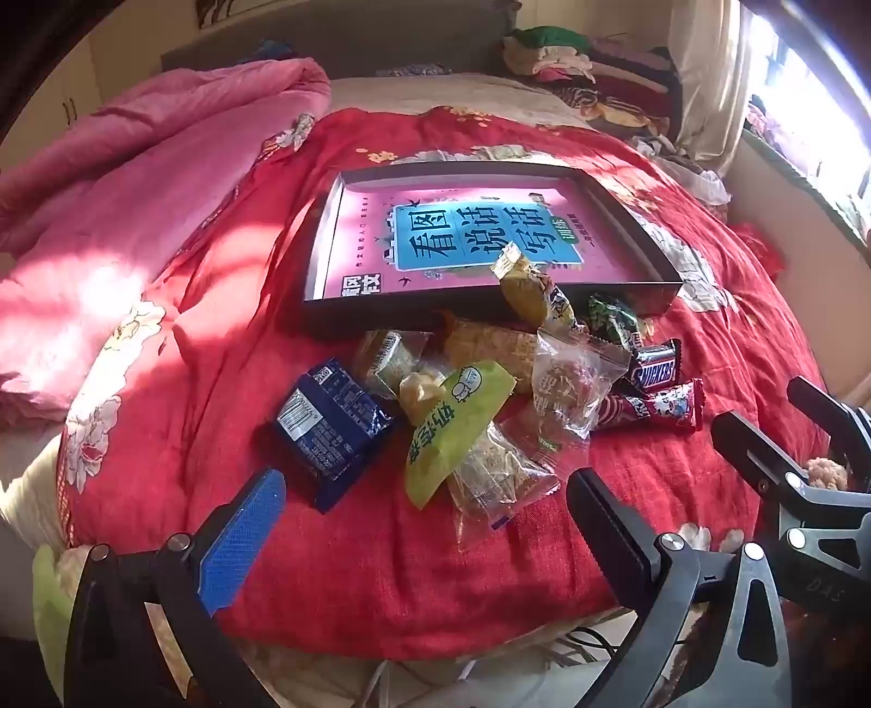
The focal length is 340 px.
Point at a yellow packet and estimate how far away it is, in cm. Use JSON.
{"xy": [476, 391], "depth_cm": 16.1}
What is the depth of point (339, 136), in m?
0.457
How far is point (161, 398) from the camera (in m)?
0.202
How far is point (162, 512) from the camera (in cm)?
15.5
